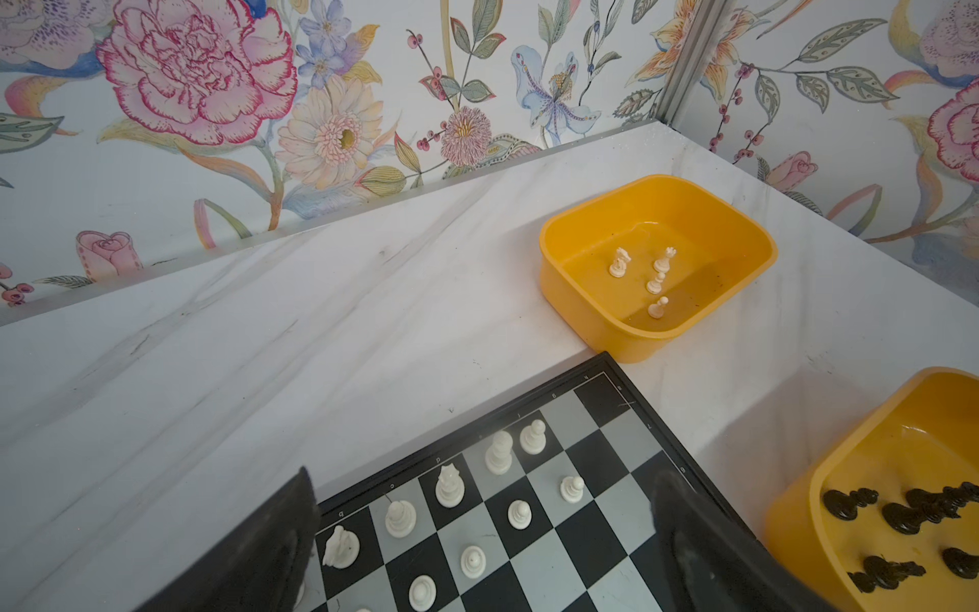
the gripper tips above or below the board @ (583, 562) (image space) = above
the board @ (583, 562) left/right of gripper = right
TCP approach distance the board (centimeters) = 6.6
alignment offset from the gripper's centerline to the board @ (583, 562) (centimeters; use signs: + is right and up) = (6.6, -15.8)
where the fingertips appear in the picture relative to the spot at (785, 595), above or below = above
